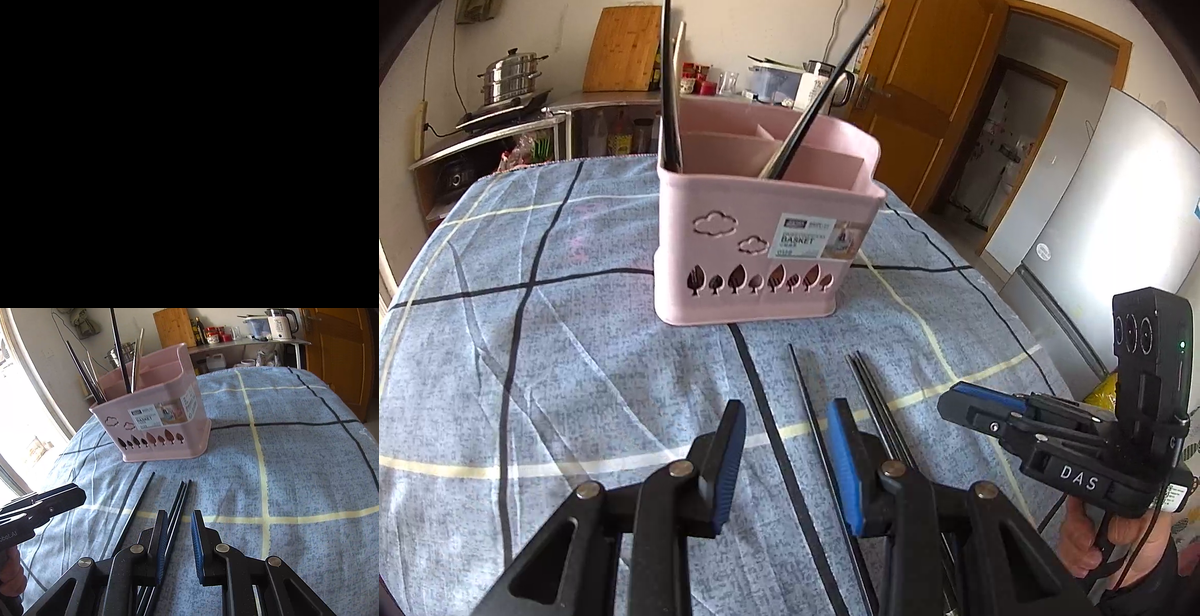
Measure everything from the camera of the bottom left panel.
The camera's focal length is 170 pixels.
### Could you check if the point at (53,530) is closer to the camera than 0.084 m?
no

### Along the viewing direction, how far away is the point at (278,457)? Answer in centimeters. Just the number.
18.7

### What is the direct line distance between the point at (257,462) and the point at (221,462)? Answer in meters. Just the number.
0.045

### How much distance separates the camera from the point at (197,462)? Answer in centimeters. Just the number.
22.3

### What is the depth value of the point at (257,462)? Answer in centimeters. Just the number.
19.1

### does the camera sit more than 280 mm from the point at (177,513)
no

